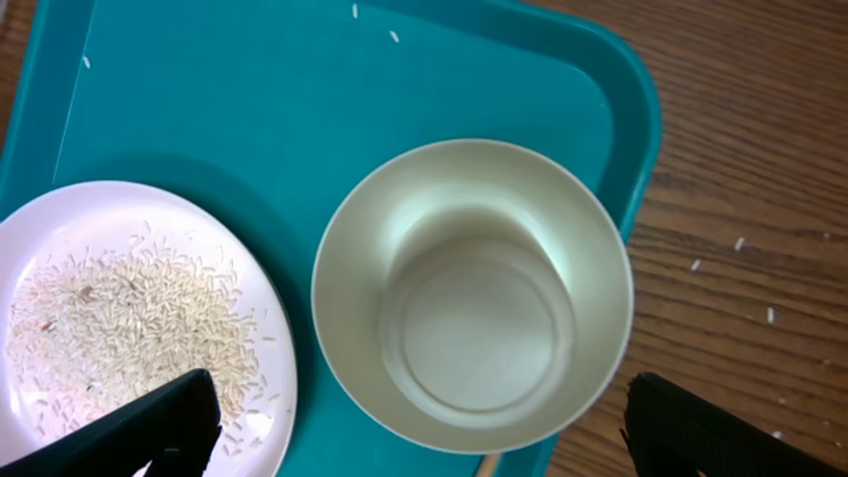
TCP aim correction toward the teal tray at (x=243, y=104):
left 92 millimeters and up 42 millimeters
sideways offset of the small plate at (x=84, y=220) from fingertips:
left 175 millimeters
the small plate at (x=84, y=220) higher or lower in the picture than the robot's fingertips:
higher
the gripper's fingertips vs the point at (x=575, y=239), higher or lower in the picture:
lower
